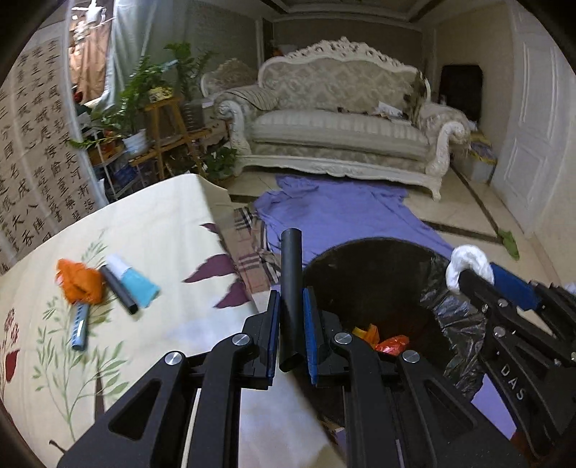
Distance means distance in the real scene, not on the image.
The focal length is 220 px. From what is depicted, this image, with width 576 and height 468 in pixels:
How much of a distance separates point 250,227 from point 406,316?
1.025 m

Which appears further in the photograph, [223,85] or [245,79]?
[245,79]

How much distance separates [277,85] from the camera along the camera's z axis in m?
1.714

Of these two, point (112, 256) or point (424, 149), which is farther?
point (424, 149)

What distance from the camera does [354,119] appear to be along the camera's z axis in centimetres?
128.8

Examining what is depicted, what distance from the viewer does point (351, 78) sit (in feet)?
5.001

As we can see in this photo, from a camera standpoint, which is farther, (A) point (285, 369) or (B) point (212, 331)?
(B) point (212, 331)

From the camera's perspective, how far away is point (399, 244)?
306mm

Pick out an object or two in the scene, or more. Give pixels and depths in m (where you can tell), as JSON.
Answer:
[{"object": "tablecloth", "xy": [162, 234], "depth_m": 0.235}, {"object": "light blue packet", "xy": [138, 283], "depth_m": 0.172}, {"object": "orange bag", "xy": [79, 283]}, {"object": "black-lined bin", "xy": [451, 317], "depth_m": 0.235}, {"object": "black tube", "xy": [289, 266], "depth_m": 0.134}, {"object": "blue strip", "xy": [79, 328]}]

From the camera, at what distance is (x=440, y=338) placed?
0.231m

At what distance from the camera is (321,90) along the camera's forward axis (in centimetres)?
163.8

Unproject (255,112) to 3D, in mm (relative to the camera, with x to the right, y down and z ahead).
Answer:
(-269, -965, 1427)

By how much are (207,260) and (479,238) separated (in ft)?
5.329

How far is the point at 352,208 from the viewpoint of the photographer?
1314 mm

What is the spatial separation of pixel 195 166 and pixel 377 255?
1423 mm

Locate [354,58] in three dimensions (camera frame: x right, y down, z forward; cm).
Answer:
(58.8, -172.3, 146.7)

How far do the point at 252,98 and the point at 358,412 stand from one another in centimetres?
181.5

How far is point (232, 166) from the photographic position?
4.826 ft
